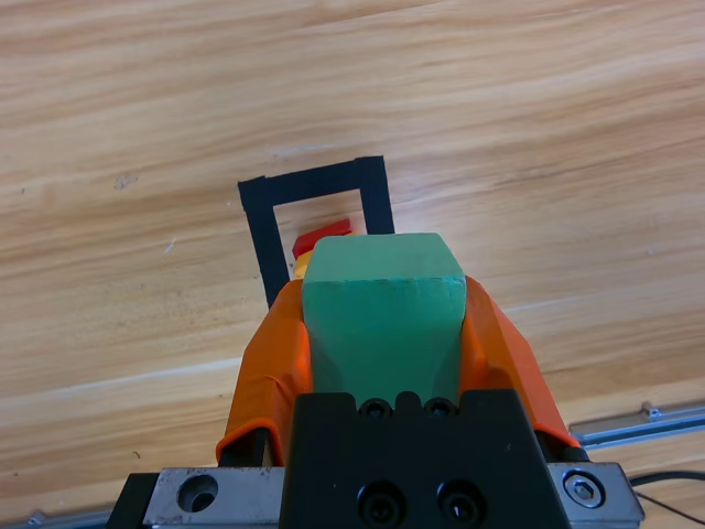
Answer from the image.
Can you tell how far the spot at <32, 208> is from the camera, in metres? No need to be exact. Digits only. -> 0.30
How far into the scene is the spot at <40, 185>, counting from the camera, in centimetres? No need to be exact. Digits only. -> 30
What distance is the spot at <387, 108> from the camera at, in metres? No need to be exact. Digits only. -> 0.29
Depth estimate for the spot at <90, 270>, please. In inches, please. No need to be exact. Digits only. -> 12
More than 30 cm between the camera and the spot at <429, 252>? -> No.
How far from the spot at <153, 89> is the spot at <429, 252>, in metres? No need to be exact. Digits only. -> 0.25
